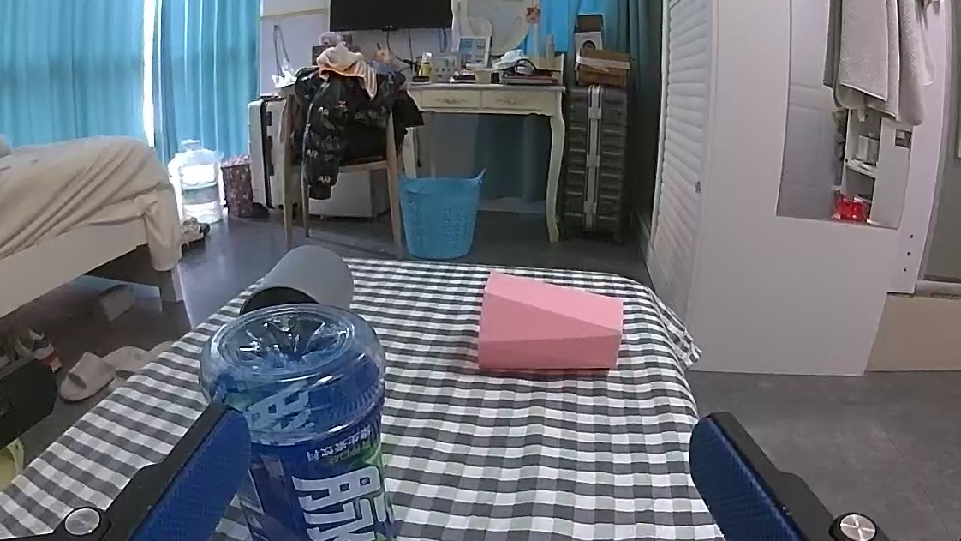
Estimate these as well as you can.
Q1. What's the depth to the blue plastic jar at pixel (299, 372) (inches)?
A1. Roughly 6.6 in from the viewpoint.

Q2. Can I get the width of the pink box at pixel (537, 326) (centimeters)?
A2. Around 5.9 cm, I'd say.

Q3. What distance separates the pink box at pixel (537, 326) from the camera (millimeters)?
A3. 351 mm from the camera.

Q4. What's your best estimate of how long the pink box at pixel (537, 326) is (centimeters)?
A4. Probably 9.6 cm.

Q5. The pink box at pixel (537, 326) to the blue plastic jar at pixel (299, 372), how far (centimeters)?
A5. They're about 21.0 cm apart.

